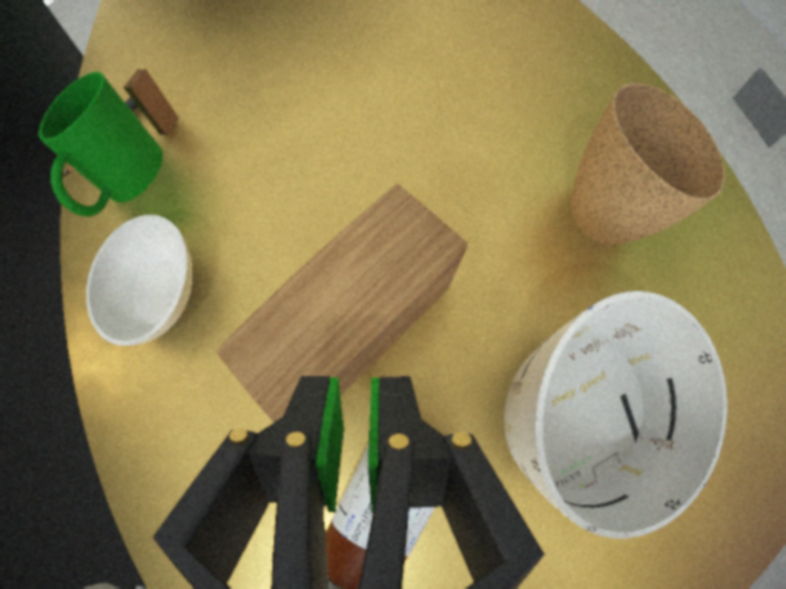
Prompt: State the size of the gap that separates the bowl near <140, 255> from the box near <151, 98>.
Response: 4.6 inches

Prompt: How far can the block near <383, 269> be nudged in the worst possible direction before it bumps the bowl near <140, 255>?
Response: 2.5 inches

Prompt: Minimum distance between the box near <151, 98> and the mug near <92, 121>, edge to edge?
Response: 0.4 inches

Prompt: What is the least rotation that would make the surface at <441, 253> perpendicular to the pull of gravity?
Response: 1 deg

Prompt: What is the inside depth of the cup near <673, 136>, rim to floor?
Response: 4.1 inches

